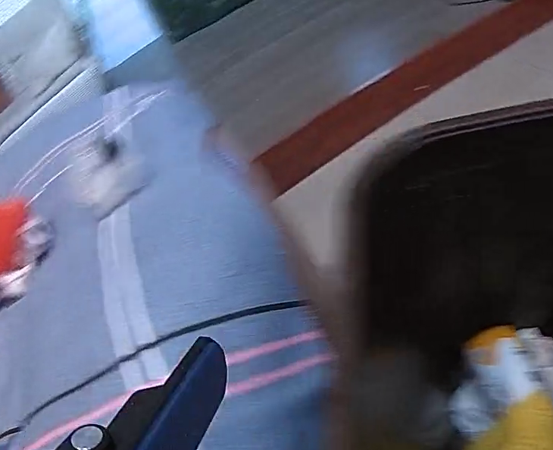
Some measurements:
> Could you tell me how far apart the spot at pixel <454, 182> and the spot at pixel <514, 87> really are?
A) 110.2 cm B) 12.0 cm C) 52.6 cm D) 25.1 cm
A) 110.2 cm
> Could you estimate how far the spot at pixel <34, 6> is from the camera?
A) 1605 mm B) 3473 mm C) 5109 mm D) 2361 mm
A) 1605 mm
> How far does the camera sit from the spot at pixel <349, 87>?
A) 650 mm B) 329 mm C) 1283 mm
C) 1283 mm
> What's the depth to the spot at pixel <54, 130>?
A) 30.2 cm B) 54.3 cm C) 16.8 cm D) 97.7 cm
B) 54.3 cm
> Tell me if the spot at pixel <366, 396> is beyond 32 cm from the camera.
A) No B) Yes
A) No
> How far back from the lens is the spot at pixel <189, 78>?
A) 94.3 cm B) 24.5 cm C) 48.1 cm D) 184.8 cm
D) 184.8 cm
